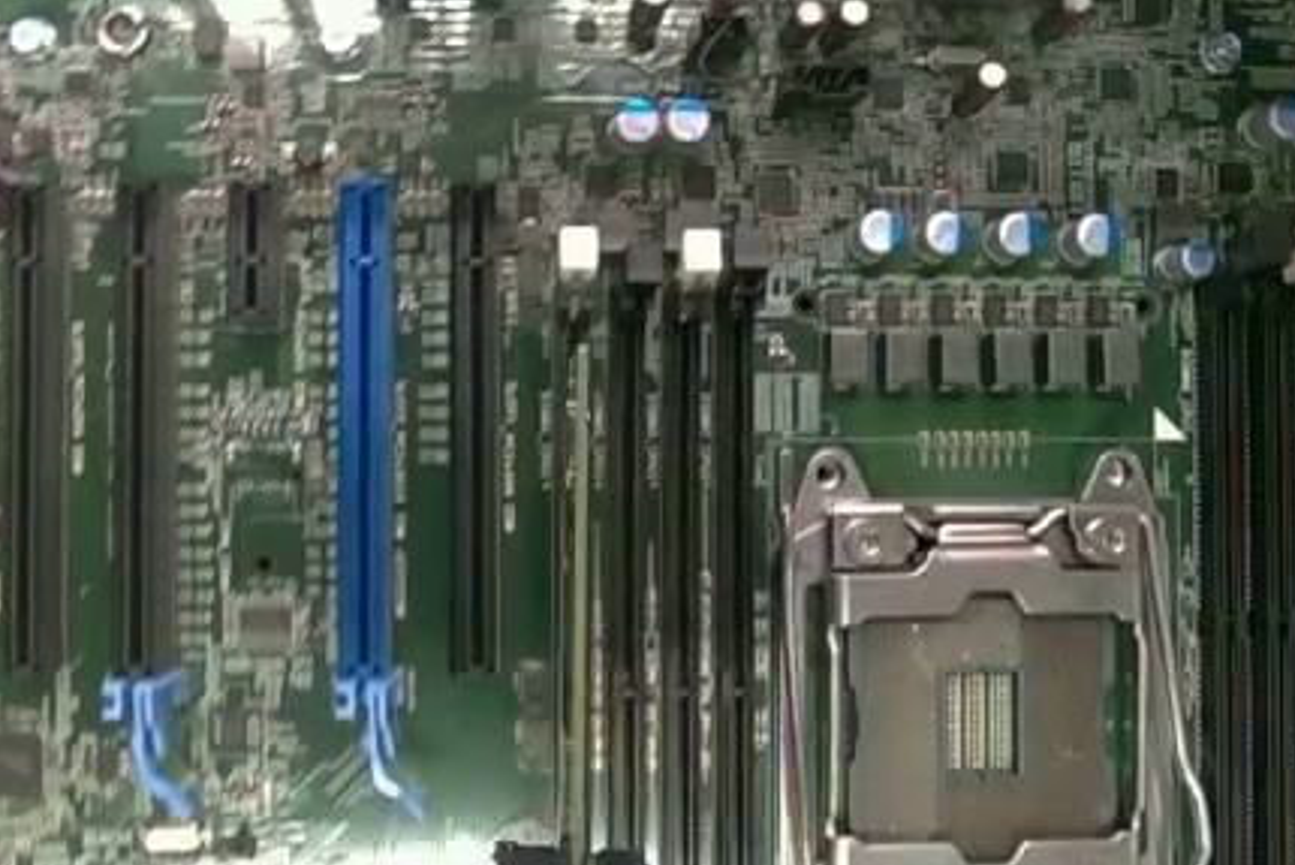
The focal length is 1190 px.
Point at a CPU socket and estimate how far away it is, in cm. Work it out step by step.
Pixel: (983, 761)
Opposite edges: (777, 724), (1184, 715)
Apparent span = sqrt((1184 - 777)^2 + (724 - 715)^2) = 407 px
Actual span: about 7.7 cm
Depth = focal length * actual span / apparent span = 1190 * 7.7 / 407 = 22.5 cm
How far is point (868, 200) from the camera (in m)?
0.227
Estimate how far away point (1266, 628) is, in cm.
22.5
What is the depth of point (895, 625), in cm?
22.2
